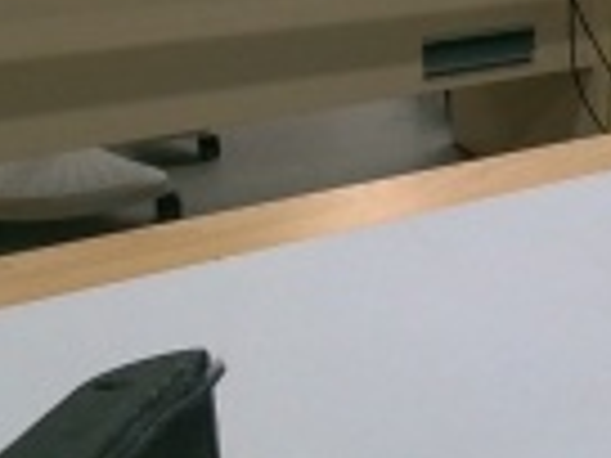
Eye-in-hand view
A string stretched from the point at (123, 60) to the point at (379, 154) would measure 88.9 cm.
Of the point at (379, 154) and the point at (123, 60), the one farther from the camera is the point at (379, 154).
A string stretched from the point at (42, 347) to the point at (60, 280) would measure 8.7 cm.
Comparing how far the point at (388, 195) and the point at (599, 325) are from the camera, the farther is the point at (388, 195).
